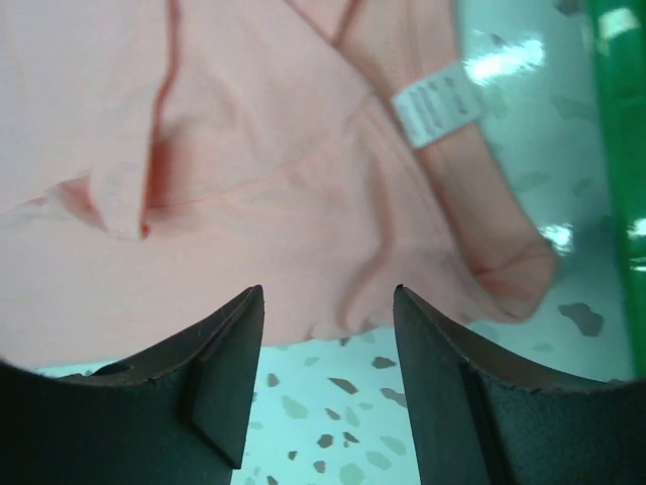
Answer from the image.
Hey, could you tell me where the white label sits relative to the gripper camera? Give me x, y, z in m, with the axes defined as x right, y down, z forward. (0.048, -0.063, 0.172)
